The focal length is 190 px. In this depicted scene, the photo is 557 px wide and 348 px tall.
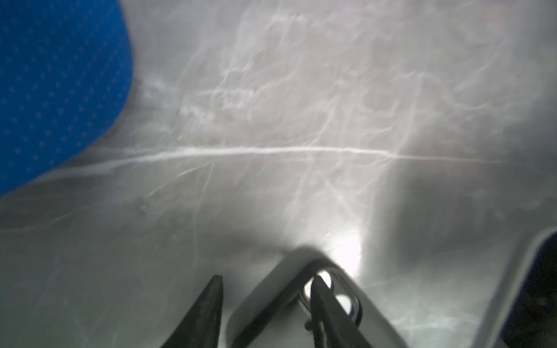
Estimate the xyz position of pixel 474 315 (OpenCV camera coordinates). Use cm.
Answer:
(12.8, 8.0, 11.9)

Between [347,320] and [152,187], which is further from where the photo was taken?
[152,187]

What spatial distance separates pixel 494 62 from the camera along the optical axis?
122 mm

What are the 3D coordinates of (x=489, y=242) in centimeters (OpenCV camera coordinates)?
(13.8, 3.8, 12.0)

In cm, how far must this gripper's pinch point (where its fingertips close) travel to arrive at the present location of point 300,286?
2.1

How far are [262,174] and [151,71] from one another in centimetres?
7.3

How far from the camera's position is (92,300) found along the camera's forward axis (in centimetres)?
9.3

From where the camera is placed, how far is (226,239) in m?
0.101

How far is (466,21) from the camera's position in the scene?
4.72 inches

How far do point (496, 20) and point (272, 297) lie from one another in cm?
20.9

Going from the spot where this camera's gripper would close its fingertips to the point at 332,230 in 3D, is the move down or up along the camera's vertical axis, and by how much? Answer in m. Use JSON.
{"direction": "up", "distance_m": 0.022}

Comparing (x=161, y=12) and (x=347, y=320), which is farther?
(x=161, y=12)

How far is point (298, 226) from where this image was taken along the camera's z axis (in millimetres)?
106

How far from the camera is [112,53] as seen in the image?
0.290 feet

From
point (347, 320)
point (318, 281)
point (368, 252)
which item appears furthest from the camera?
point (368, 252)

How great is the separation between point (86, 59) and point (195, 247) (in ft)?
0.298

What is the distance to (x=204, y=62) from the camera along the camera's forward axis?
100 mm

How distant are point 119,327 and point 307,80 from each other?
15.2 cm

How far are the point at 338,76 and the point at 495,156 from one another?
112mm

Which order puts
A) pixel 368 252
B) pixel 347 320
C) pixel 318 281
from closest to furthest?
pixel 347 320 → pixel 318 281 → pixel 368 252

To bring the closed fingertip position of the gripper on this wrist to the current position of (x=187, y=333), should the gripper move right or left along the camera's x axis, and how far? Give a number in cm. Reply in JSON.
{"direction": "left", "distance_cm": 2.4}

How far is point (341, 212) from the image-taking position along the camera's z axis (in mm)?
109

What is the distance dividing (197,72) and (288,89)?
0.157 ft

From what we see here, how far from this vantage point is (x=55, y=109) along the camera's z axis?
2.87 inches

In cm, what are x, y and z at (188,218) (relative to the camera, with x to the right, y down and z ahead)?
(-4.0, 2.0, 9.8)

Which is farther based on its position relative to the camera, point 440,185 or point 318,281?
point 440,185

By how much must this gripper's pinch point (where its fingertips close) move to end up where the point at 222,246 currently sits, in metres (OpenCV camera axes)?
(-0.023, -0.017, 0.006)
